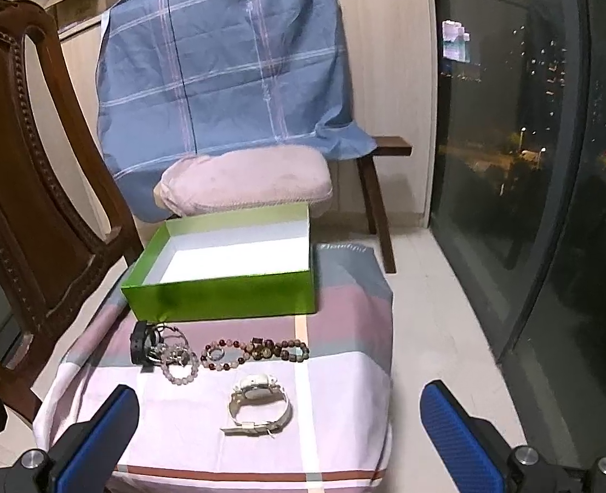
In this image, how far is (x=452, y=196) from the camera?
123.7 centimetres

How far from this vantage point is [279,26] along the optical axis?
3.327 feet

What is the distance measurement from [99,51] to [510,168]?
1453mm

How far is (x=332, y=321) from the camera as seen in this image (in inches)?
17.17

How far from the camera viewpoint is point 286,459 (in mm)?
279

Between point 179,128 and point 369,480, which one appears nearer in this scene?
point 369,480

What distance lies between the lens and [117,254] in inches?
20.47

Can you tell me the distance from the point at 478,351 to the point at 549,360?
275 millimetres

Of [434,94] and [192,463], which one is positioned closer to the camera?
[192,463]

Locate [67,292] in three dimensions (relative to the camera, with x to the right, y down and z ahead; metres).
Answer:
(-0.334, 0.055, 0.391)

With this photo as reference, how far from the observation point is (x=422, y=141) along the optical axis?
4.183 feet

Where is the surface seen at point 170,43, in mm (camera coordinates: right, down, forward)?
(-467, -771, 1014)

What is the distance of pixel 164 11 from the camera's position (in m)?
0.949

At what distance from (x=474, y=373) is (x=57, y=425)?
958 mm

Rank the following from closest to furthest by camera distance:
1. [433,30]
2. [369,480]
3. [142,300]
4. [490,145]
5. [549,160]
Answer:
[369,480], [142,300], [549,160], [490,145], [433,30]

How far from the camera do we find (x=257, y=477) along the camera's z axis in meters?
0.262

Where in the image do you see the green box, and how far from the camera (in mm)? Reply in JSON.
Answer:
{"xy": [227, 293], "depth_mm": 438}

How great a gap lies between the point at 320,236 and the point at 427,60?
86.9cm
